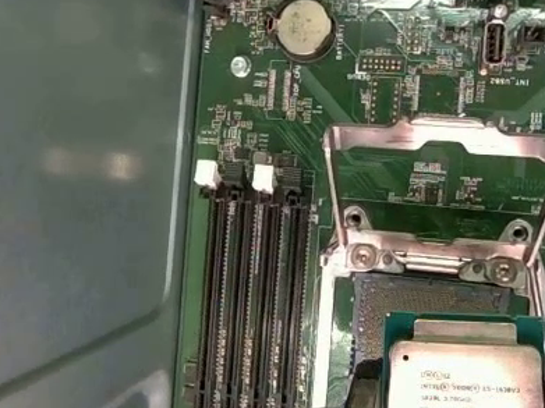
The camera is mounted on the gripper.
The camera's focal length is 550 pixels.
Distance from point (x=222, y=326) to point (x=508, y=369)? [inches] Tell me briefly.
About 4 in, straight-line.
What is the distance between the camera and the cpu at (x=463, y=394)? [inches] Tell me briefly.
Close to 6 in.
What is the depth value of point (x=195, y=242)? [inches] Tell me briefly.
8 in.
Estimate the distance that separates point (x=195, y=242) and the cpu at (x=463, y=394). [inches] Tell me briefly.
Just about 4 in.
What distance separates point (x=222, y=326) from the camera? [inches] Tell me briefly.
8 in, roughly.
Looking at this photo, is point (x=508, y=369) farther from the camera than point (x=392, y=88)?
nope
How far away does point (x=296, y=387) sit from the point where this was shot? [inches] Answer in a sentence.
Point (x=296, y=387) sits about 8 in away.
i need the depth for point (x=265, y=199)
[inches] Tell me briefly.
Roughly 8 in from the viewpoint.
